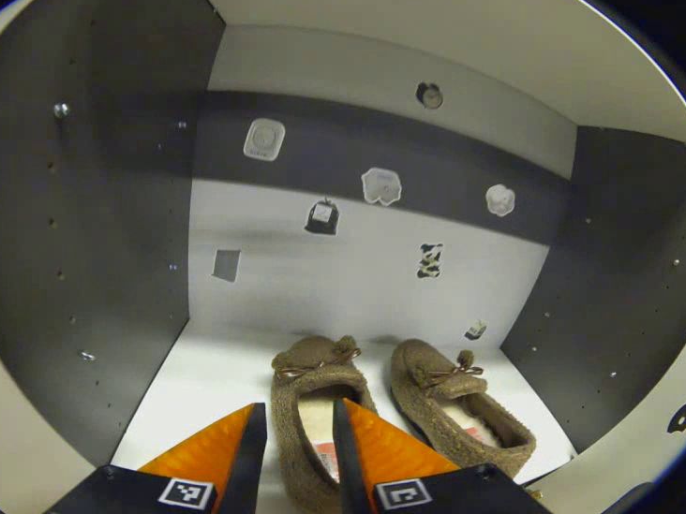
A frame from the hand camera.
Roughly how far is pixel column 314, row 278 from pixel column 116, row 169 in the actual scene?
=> Around 0.256 metres
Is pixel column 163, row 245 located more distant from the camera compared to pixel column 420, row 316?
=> No
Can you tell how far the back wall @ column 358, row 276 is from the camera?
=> Around 0.364 metres
